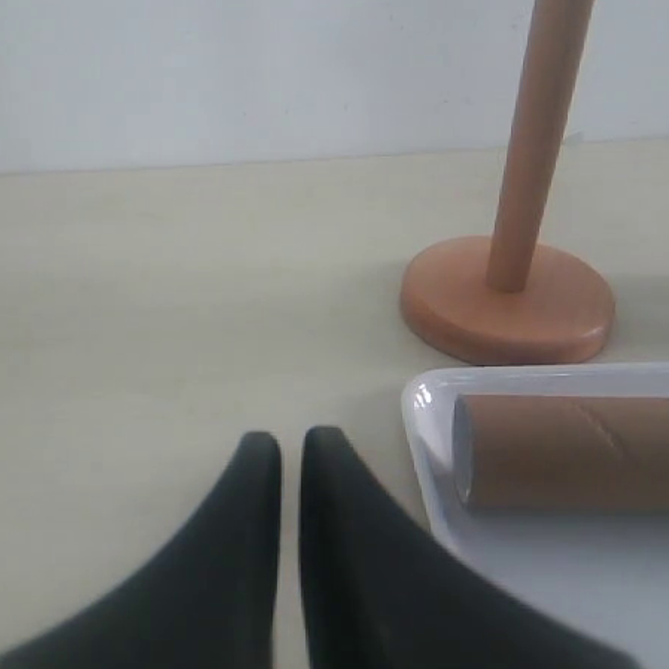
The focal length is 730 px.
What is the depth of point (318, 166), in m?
0.673
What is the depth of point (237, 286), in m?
0.500
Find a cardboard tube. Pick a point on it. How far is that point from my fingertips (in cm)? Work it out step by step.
Where the fingertips would meet: pixel (300, 515), depth ~ 12.0 cm
Cardboard tube: pixel (543, 453), depth ~ 30.7 cm
Ahead = object depth - fingertip depth = 30.7 - 12.0 = 18.7 cm
Right of the fingertips ~ 10.3 cm
Down from the fingertips ~ 2.4 cm
Straight-line distance = sqrt(ahead**2 + right**2 + down**2) = sqrt(18.7**2 + 10.3**2 + 2.4**2) = 21.5 cm
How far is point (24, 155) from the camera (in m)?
0.649
